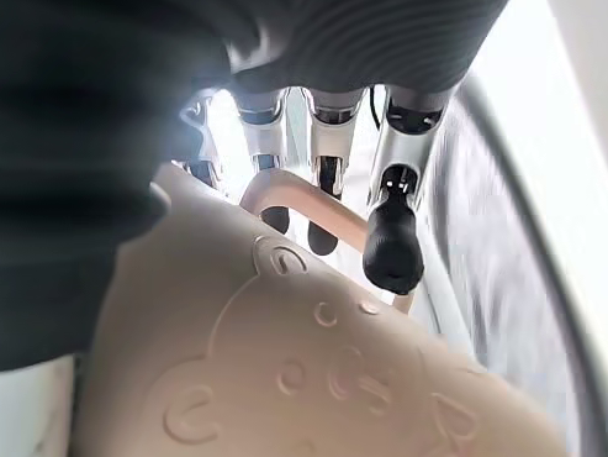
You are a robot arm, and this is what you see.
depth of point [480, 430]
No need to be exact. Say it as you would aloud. four inches
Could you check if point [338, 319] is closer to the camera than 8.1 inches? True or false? true
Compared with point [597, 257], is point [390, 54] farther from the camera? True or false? false
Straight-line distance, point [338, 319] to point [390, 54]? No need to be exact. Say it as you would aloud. two inches
